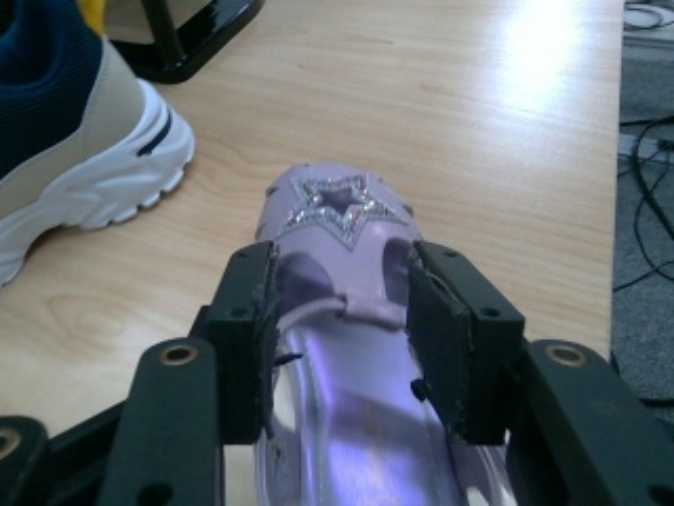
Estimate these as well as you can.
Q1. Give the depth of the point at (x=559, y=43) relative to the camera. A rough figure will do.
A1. 34 cm

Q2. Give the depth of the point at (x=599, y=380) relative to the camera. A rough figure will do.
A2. 6 cm

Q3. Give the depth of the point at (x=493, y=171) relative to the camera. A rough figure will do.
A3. 25 cm

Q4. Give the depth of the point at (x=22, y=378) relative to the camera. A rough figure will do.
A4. 18 cm

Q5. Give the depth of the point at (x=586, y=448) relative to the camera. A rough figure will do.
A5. 5 cm

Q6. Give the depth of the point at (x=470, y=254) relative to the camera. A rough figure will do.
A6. 22 cm

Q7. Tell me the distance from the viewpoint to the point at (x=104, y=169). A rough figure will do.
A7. 22 cm

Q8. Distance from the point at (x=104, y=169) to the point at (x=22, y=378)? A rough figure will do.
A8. 10 cm

